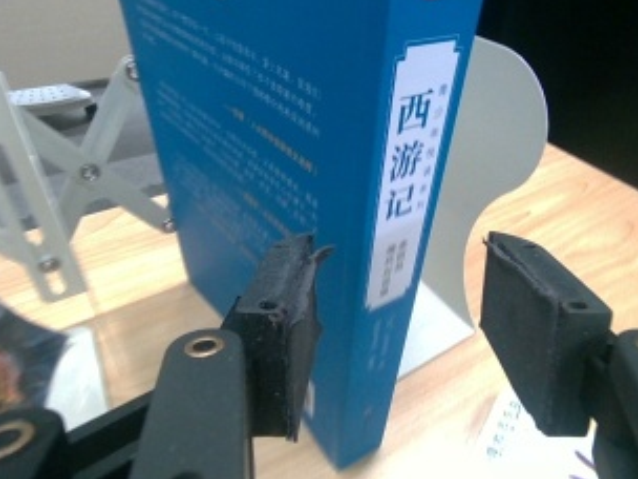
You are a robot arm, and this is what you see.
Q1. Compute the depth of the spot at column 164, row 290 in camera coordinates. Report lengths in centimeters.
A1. Approximately 32.0 centimeters

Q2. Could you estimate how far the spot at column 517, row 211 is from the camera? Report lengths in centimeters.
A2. Approximately 40.4 centimeters

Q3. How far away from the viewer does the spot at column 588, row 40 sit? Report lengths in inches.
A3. Approximately 40.1 inches

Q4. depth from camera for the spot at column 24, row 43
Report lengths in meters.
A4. Approximately 1.183 meters

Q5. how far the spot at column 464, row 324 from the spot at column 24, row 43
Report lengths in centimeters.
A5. Approximately 132.5 centimeters

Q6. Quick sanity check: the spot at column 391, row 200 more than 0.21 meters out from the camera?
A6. No

